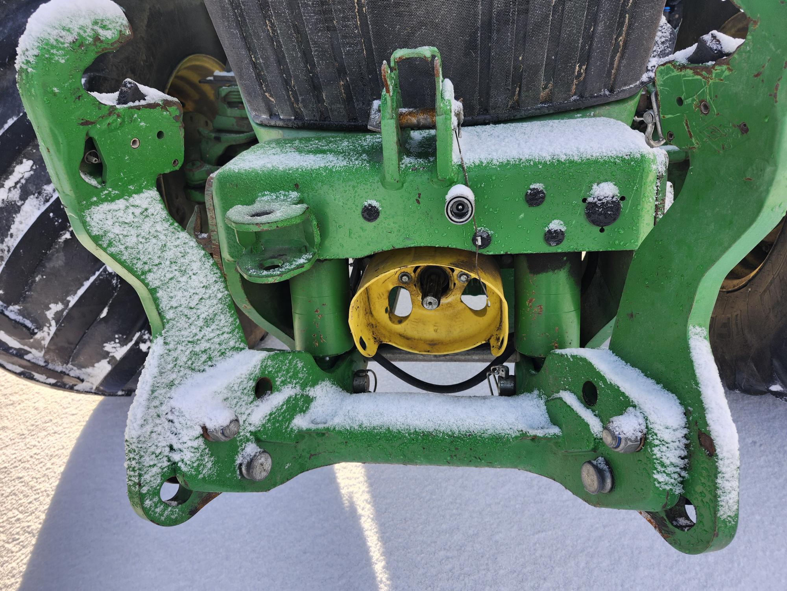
[INFO] the green hydraulic cylinder at [546, 302] range from camera: 121.7 centimetres
[INFO] the black rubber hose at [447, 386] camera distance: 140.9 centimetres
[INFO] the yellow casting at [425, 294] depth: 123.8 centimetres
[INFO] greater camera distance (the surface at [573, 440], the surface at [277, 99]): the surface at [277, 99]
[INFO] the thin wire at [473, 219] observed depth: 108.0 centimetres
[INFO] depth at the surface at [593, 70]: 115.0 centimetres
[INFO] the black rubber hose at [447, 386] → the surface at [277, 99] length: 60.2 centimetres
